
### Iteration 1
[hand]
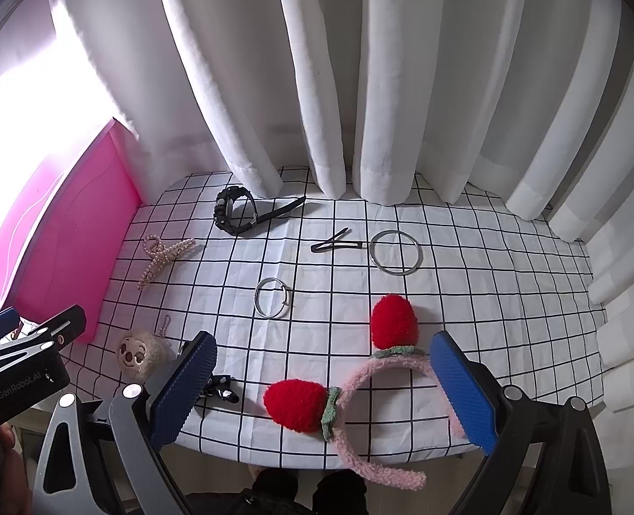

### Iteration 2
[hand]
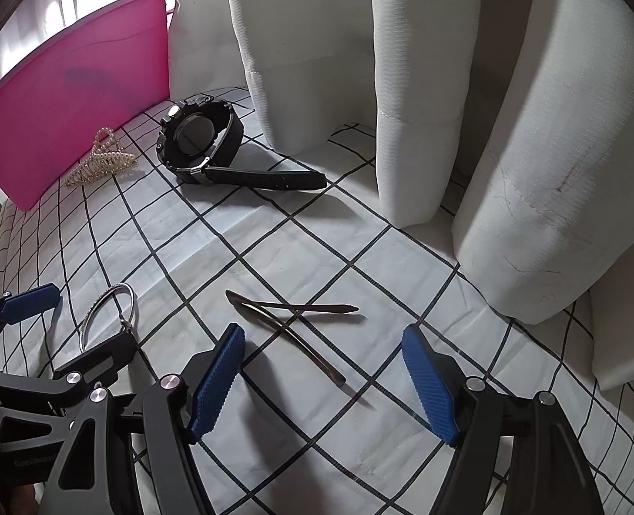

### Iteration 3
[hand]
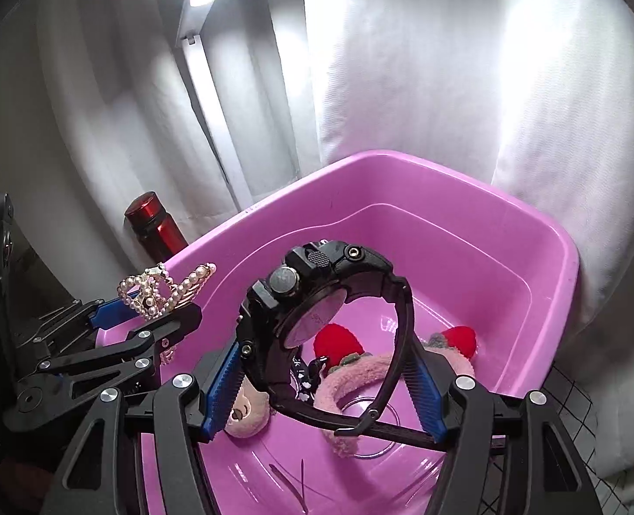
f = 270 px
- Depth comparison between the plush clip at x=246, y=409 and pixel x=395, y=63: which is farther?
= plush clip at x=246, y=409
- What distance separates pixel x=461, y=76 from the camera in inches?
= 7.7
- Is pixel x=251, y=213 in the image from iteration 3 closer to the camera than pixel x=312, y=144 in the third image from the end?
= yes
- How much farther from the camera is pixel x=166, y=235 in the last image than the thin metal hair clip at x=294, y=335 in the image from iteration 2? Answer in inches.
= 10.4
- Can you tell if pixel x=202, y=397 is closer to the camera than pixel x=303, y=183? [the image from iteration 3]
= yes
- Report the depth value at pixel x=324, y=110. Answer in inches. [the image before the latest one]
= 7.2
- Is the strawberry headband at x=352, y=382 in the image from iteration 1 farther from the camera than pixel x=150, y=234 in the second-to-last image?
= yes
